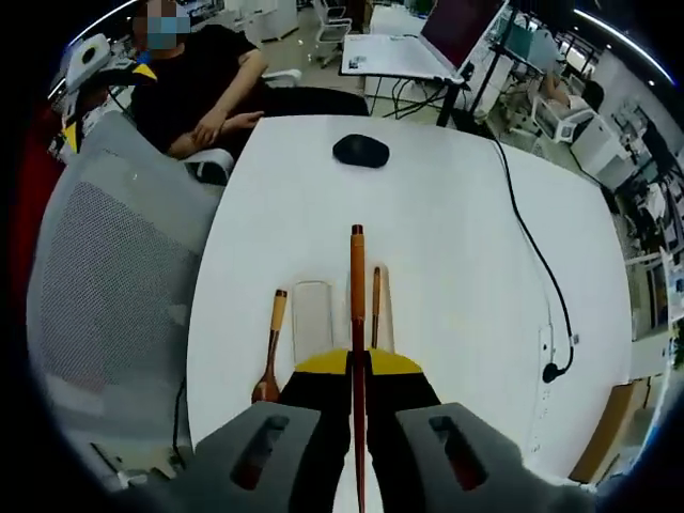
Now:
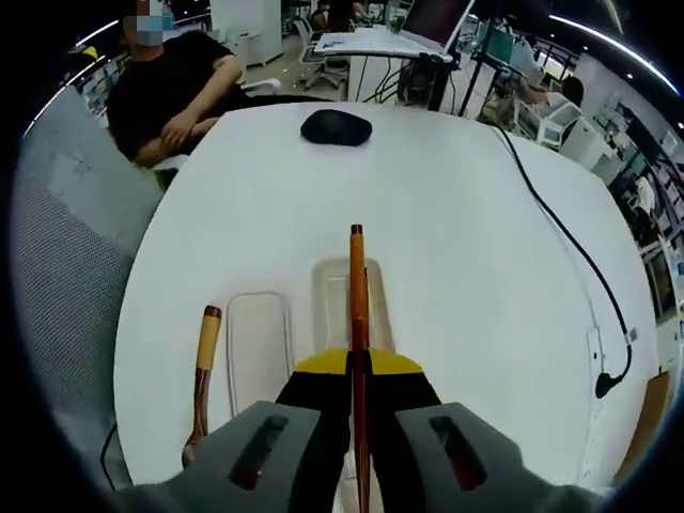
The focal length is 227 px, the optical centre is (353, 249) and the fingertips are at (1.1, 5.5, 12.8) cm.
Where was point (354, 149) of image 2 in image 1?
[375, 170]
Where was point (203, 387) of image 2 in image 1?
[274, 344]
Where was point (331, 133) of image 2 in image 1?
[358, 155]
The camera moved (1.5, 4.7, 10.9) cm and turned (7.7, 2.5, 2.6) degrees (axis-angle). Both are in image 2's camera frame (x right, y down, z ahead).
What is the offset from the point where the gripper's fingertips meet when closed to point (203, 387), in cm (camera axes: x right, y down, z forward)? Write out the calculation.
Same point in image 1: (274, 344)
Lens distortion: too large to triangulate
Estimated depth ≈ 12.3 cm
Right of the camera ≈ -11.8 cm
Down from the camera ≈ 10.8 cm
From the fingertips = (right, down, depth) - fingertips = (-11.8, 10.8, 12.3) - (1.1, 5.5, 12.8) = (-12.9, 5.3, -0.5) cm
Would closing now pinch that exact spot? no
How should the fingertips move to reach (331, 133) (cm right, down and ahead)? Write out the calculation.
Same point in image 1: (358, 155)
Lens distortion: too large to triangulate
Estimated depth ≈ 27.2 cm
Right of the camera ≈ -2.9 cm
Down from the camera ≈ -15.5 cm
From the fingertips = (right, down, depth) - fingertips = (-2.9, -15.5, 27.2) - (1.1, 5.5, 12.8) = (-4.0, -21.0, 14.4) cm
Would closing now pinch that exact spot? no
